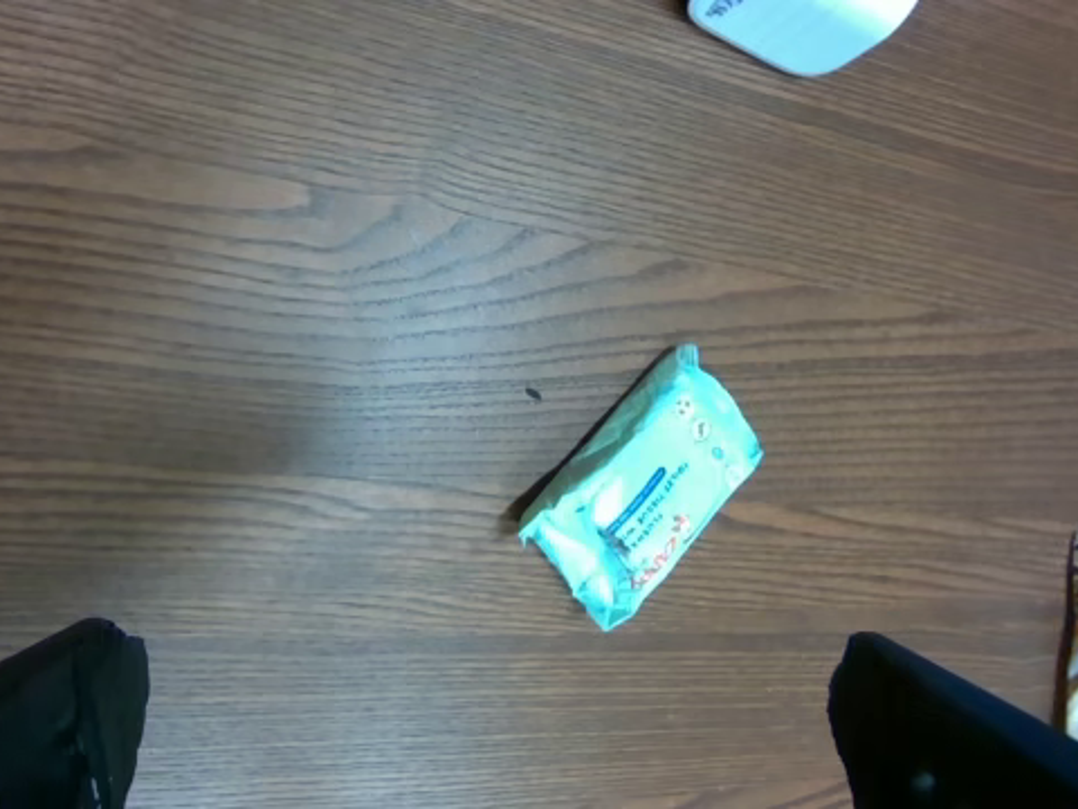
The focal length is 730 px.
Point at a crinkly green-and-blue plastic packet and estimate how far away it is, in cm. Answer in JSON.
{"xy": [629, 502], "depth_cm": 33.7}
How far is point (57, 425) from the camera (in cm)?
28.2
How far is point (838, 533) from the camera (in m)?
0.414
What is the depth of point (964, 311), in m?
0.430
